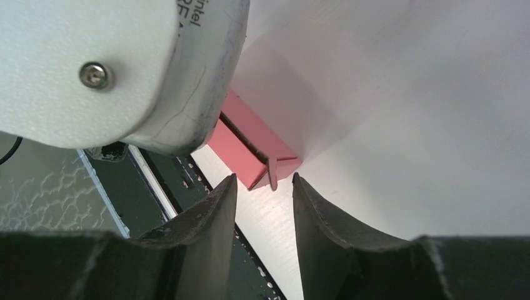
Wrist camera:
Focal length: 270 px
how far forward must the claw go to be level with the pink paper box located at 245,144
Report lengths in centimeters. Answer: ~3.9 cm
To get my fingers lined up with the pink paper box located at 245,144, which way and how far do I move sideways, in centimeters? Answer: 1.3 cm left
